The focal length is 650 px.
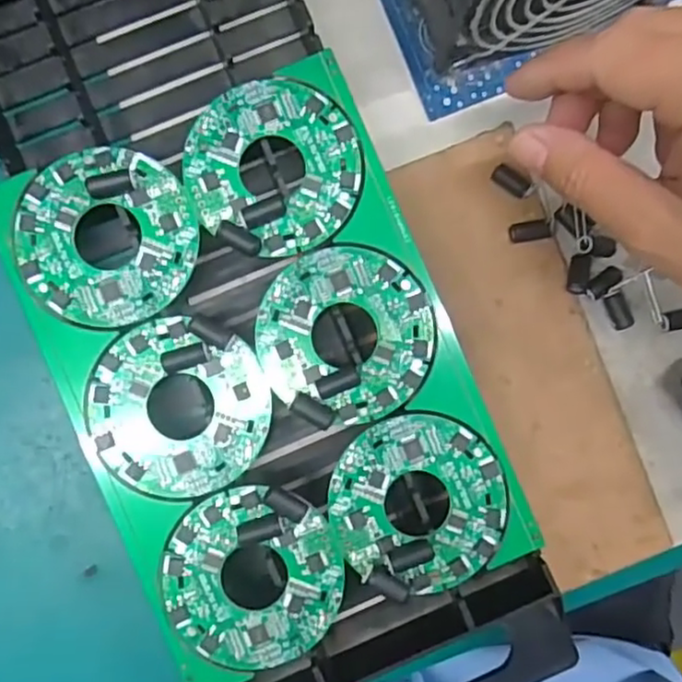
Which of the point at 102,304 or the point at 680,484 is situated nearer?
the point at 102,304

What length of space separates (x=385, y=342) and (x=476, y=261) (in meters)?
0.067

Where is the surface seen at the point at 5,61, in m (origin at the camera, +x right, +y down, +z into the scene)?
(-0.146, -0.122, 0.284)

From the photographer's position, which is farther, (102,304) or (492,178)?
(492,178)

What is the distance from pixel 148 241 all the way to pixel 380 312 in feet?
0.309

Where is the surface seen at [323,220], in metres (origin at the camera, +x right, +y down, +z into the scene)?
(-0.007, -0.047, 0.256)

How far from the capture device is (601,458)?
292 millimetres

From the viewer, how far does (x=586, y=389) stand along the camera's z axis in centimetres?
29.3

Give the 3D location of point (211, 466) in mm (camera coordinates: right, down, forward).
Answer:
(-50, 49, 253)

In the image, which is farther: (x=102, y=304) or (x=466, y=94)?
(x=466, y=94)

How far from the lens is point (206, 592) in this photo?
251 millimetres

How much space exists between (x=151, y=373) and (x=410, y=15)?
0.641ft

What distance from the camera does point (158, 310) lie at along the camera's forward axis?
254 mm

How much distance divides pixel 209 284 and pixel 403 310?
90 millimetres

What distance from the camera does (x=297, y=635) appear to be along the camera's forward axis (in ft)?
0.826

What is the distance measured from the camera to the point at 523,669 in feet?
0.889

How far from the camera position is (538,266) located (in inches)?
11.57

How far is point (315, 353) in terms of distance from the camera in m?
0.256

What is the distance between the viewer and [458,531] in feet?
0.839

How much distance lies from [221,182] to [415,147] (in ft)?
0.307

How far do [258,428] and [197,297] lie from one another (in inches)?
2.82
